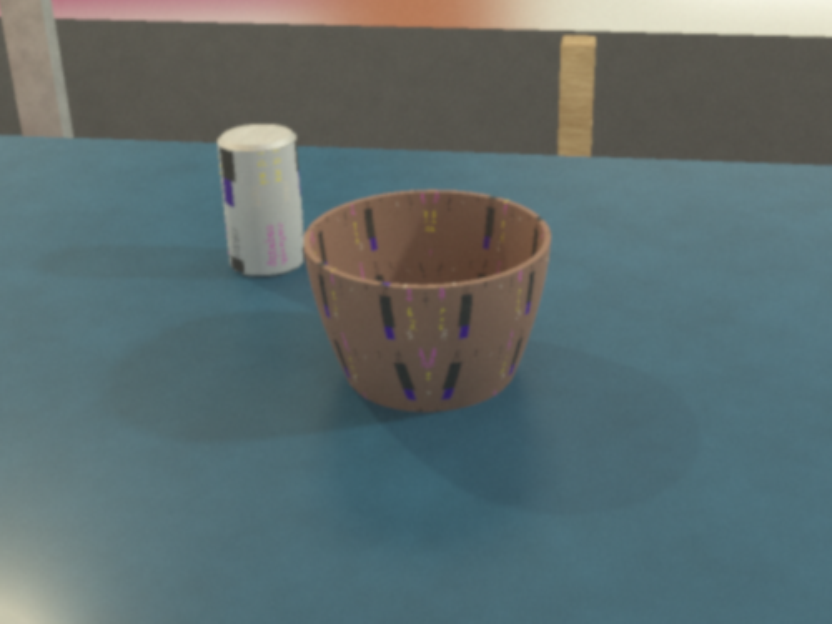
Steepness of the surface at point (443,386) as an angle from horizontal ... 73°
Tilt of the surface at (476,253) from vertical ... 12°
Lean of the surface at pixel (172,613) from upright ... 90°
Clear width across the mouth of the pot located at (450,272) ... 16 cm
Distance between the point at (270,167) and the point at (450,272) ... 18 cm
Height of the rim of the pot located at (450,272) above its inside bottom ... 10 cm
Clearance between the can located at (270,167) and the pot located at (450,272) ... 12 cm
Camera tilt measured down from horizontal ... 27°
